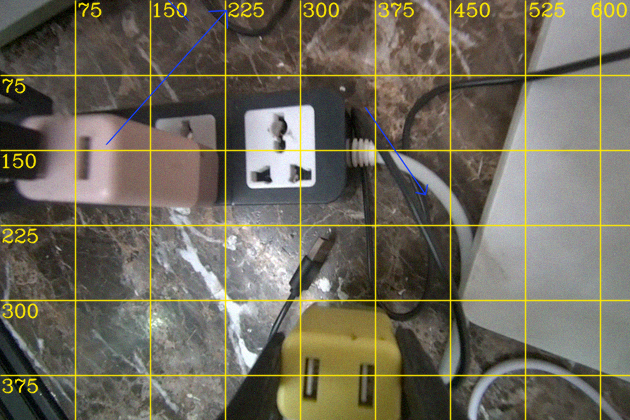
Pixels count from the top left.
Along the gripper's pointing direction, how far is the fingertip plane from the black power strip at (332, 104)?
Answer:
2.0 inches
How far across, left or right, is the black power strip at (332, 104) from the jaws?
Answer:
left by 0.2 inches
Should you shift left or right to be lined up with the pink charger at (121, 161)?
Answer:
left
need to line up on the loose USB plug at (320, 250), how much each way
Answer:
left by 0.5 inches, up by 0.4 inches
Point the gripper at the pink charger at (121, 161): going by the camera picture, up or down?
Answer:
up
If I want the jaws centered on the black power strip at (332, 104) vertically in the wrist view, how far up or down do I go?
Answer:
up by 3.1 inches
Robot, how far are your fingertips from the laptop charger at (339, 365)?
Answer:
0.6 inches
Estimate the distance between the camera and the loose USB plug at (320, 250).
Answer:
5.2 inches
